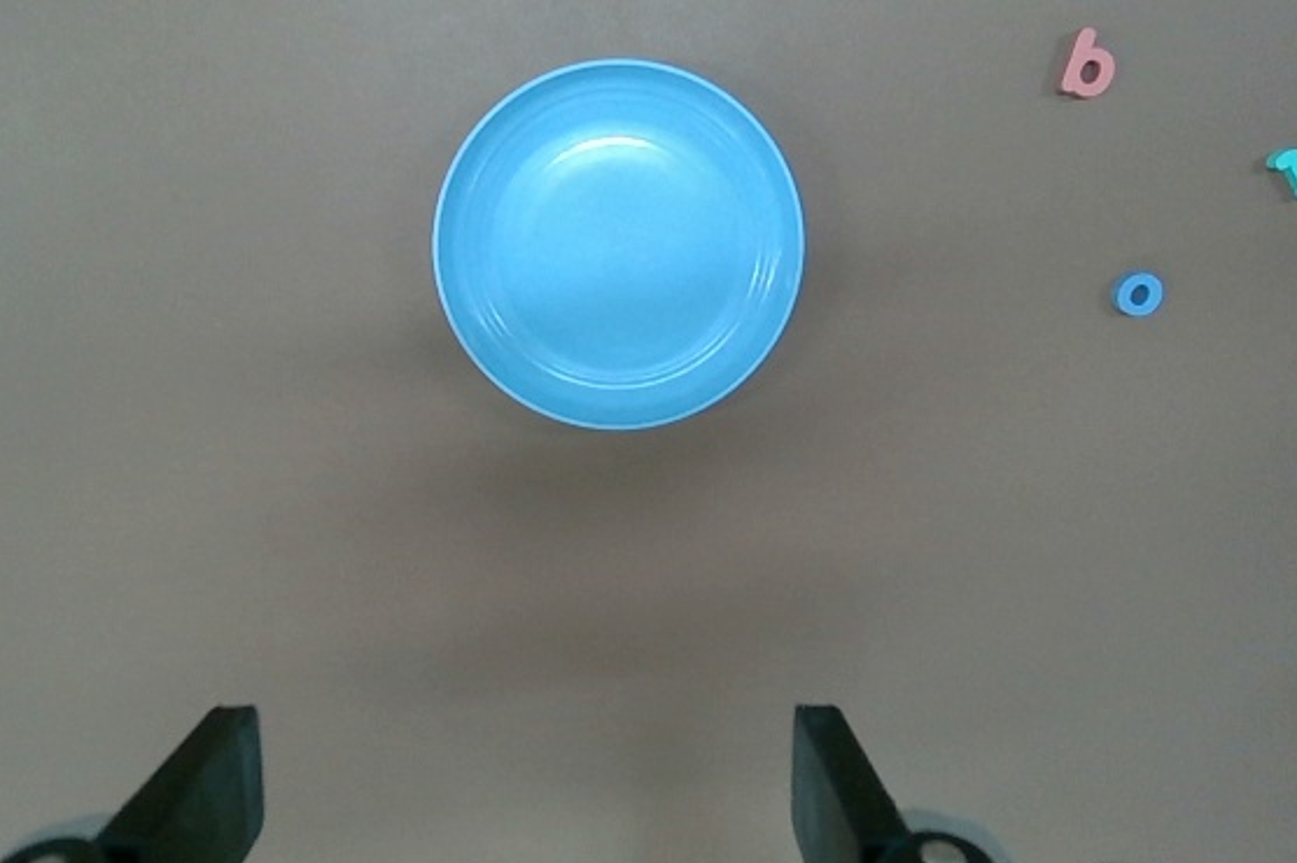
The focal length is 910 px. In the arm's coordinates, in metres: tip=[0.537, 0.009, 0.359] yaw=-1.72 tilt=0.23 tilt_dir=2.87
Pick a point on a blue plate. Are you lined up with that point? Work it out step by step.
Blue plate: at (619, 246)
Spot straight below the gripper: (582, 296)
Offset right in the image ~ 0.020 m
Offset up in the image ~ 0.027 m
Image right, in the arm's axes = (cos(yaw), sin(yaw)) = (cos(-1.72), sin(-1.72)) = (-0.149, -0.989)
Image up, in the arm's axes = (-sin(yaw), cos(yaw)) = (0.989, -0.149)
Move = offset right * image right + offset up * image up = 0.020 * (-0.149, -0.989) + 0.027 * (0.989, -0.149) = (0.024, -0.024) m
Goal = tip + move = (0.537, 0.009) + (0.024, -0.024) = (0.561, -0.015) m
Distance to move = sqrt(0.024**2 + (-0.024)**2) = 0.034 m
Lined up (within 0.02 m)? 0.034 >= 0.02, so no
